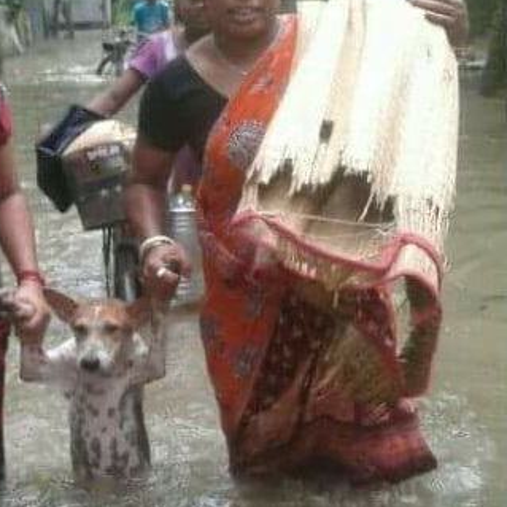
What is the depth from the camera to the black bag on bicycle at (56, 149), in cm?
469.9
